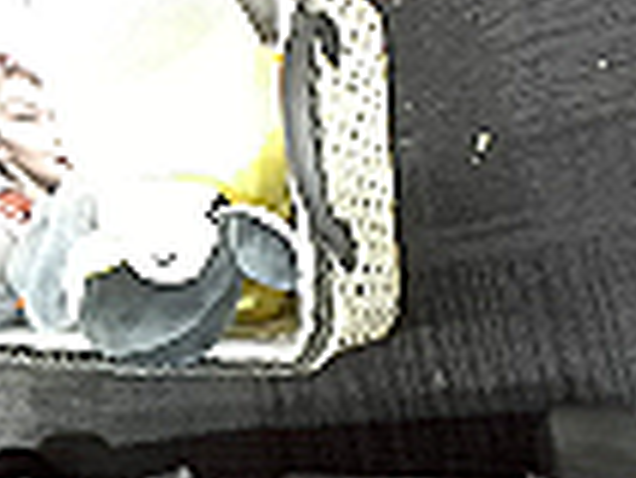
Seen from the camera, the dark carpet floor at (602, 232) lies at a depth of 41 cm.
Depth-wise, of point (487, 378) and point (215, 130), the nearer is point (215, 130).
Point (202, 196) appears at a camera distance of 32 cm.
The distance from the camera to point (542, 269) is 42 cm.
